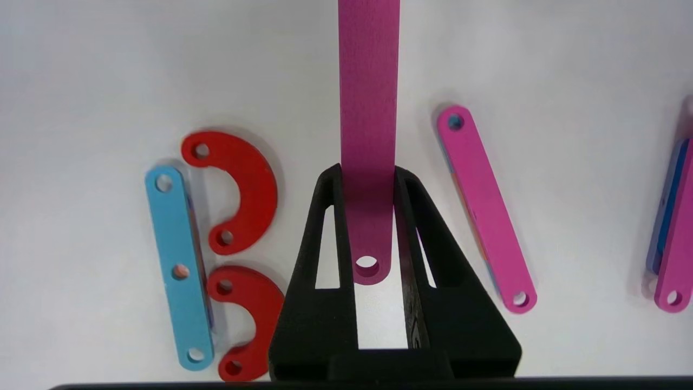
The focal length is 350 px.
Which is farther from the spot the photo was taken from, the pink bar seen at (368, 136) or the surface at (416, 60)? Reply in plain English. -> The surface at (416, 60) sits farther back.
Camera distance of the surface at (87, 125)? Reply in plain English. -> Somewhere near 19.8 cm.
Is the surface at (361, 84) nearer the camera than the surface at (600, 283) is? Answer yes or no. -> yes
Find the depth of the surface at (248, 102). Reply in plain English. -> About 19.9 cm.
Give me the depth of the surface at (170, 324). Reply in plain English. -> Looks like 21.2 cm.
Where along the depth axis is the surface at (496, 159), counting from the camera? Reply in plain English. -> That's 20.8 cm.
